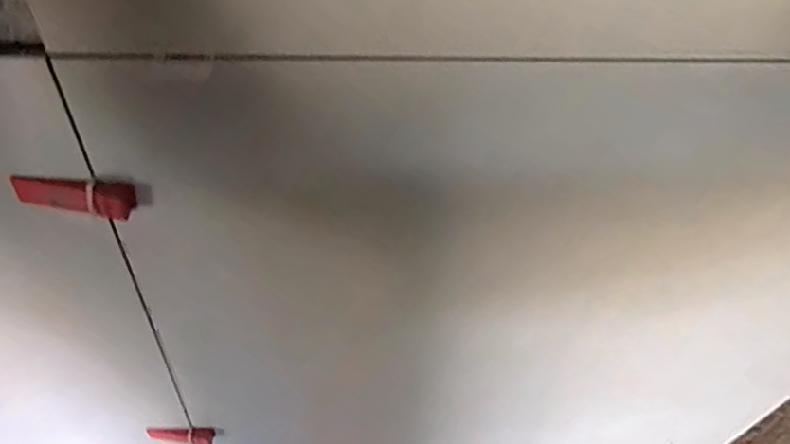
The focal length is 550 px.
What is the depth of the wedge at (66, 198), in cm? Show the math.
Opposite edges: (16, 195), (138, 201)
Physical span ≈ 7.7 cm
Span in the image = √((138 − 16)² + (201 − 195)²) = 122 px
Distance = focal length × physical span ÷ span in the image = 550 × 7.7 ÷ 122 = 34.7 cm
